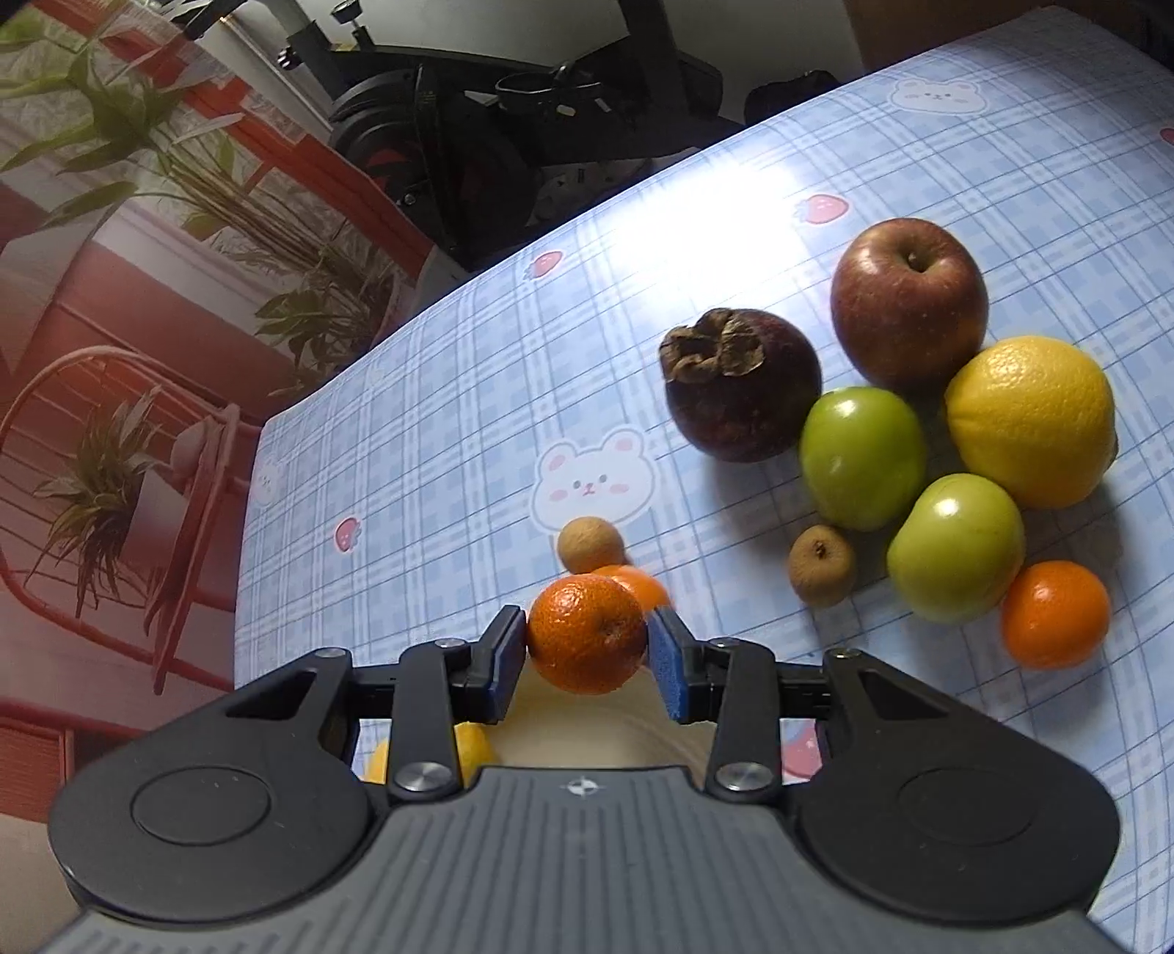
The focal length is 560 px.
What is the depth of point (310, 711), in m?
0.066
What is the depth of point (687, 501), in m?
0.237
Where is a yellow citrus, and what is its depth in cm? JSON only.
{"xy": [1032, 420], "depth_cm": 12.5}
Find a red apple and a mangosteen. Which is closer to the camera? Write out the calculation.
Red apple: pixel (908, 301), depth ≈ 15.5 cm
Mangosteen: pixel (742, 386), depth ≈ 18.3 cm
Compare the depths: 15.5 < 18.3
Closer: red apple
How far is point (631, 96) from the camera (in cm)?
72.9
